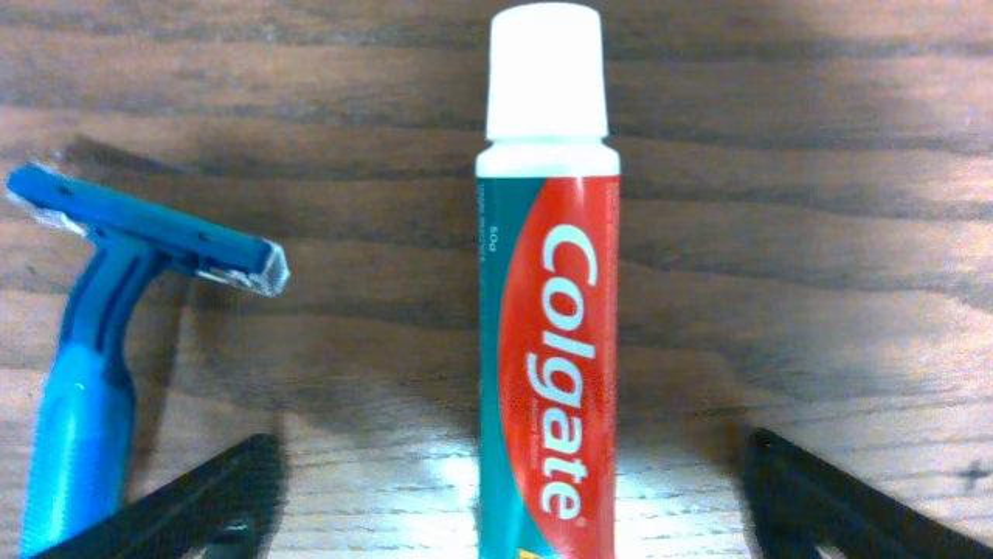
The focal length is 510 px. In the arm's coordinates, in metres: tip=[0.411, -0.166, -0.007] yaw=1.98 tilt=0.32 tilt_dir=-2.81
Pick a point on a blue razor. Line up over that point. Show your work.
Blue razor: pixel (149, 239)
Going straight down, the gripper lands at: (495, 458)
Gap right in the image ≈ -0.055 m
Gap up in the image ≈ 0.041 m
Image right, in the arm's axes = (cos(yaw), sin(yaw)) = (cos(1.98), sin(1.98)) = (-0.398, 0.917)
Image up, in the arm's axes = (-sin(yaw), cos(yaw)) = (-0.917, -0.398)
Move = gap right · image right + gap up · image up = -0.055 · (-0.398, 0.917) + 0.041 · (-0.917, -0.398) = (-0.016, -0.067) m
Goal = tip + move = (0.411, -0.166) + (-0.016, -0.067) = (0.395, -0.233) m
Distance to move = √((-0.016)² + (-0.067)²) = 0.069 m
Lined up already (within 0.02 m)? 0.069 ≥ 0.02, so no
